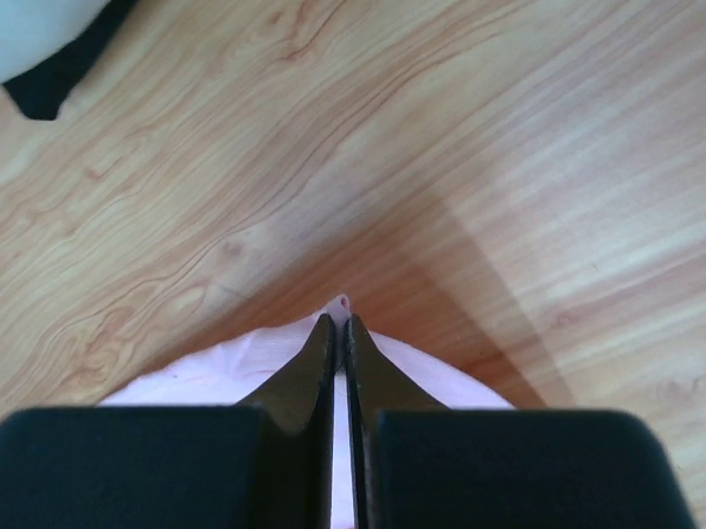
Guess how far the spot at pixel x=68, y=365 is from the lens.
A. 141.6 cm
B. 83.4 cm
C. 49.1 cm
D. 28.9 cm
D
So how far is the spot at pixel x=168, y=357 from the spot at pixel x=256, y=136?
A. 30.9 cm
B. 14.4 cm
B
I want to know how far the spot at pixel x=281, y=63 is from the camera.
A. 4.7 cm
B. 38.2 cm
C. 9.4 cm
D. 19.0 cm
D
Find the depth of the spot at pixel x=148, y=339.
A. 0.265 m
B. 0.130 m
A
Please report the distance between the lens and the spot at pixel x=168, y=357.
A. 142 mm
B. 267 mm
B
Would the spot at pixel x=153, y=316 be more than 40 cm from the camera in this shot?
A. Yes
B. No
B
